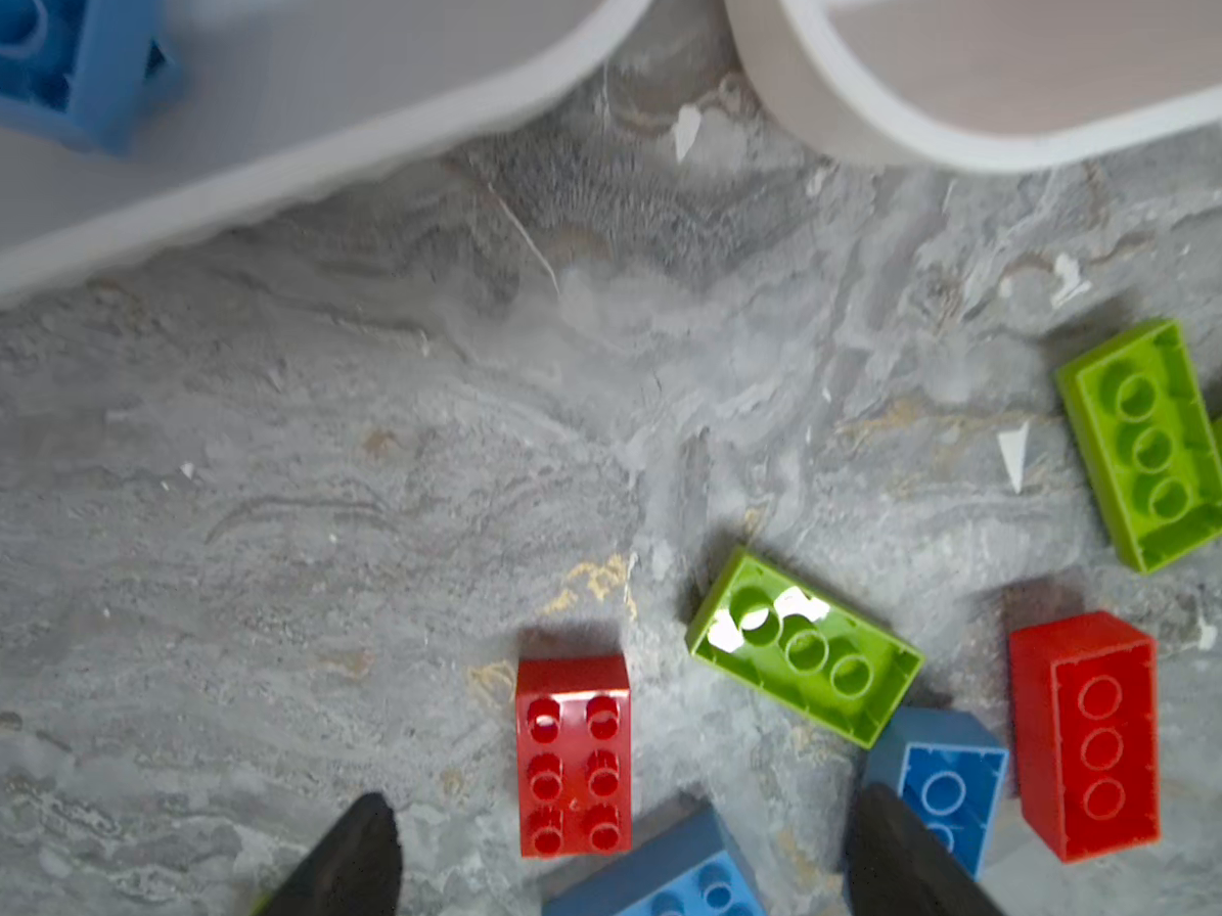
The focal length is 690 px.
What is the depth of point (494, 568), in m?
0.197
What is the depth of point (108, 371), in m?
0.178
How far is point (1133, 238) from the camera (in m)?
0.197
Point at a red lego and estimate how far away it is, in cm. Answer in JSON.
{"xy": [1081, 665], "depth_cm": 20.0}
